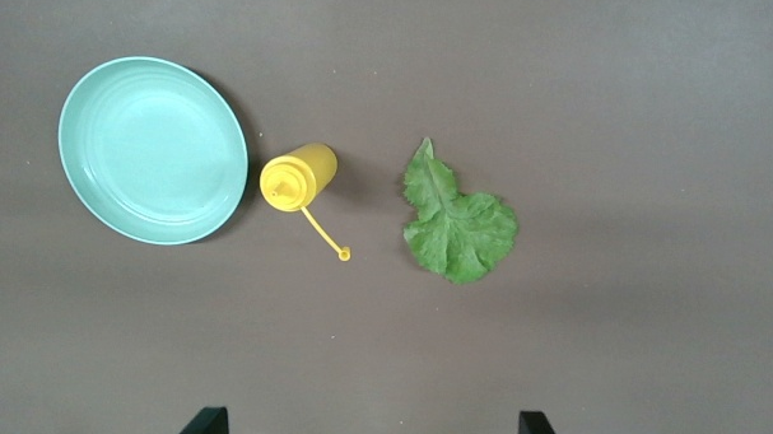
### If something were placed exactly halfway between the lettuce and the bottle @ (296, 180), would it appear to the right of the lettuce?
no

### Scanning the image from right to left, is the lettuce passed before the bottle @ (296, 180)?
yes

